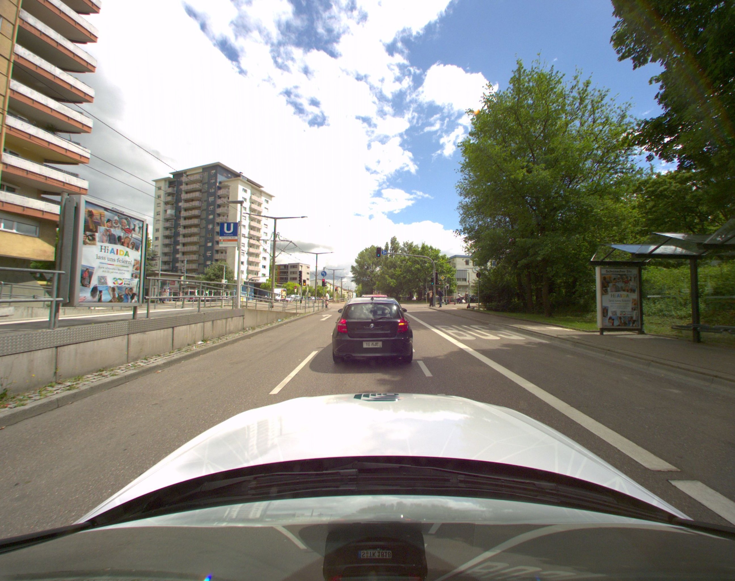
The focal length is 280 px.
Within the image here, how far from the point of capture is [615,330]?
9232 mm

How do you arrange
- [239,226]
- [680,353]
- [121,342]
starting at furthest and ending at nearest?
[239,226] > [680,353] > [121,342]

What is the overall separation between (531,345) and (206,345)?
8901 mm

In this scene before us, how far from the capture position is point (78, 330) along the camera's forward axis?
178 inches

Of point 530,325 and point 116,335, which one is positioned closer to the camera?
point 116,335

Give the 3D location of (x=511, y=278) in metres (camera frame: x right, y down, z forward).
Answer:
(12.05, -0.89, 23.81)

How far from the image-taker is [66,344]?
4.37m

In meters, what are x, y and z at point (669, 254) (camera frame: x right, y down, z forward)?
(8.13, -0.92, 7.52)

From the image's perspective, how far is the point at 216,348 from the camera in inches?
294

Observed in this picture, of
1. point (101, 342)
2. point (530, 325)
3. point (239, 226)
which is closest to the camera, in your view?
point (101, 342)

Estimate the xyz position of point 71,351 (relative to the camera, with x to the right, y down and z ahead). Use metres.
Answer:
(-4.86, 1.00, 4.44)

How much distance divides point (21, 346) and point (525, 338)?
11006 mm

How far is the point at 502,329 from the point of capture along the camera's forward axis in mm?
11230

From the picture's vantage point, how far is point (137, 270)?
5783mm

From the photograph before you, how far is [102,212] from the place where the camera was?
4.97 meters

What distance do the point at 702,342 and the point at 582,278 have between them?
6.31m

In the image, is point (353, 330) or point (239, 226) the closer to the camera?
point (353, 330)

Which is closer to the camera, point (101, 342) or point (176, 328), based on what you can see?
point (101, 342)

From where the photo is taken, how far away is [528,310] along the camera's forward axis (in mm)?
19150

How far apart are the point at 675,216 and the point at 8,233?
169ft

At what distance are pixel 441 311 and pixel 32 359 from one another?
2093 cm

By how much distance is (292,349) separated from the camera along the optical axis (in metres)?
7.36

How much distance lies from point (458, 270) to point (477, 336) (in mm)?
55249
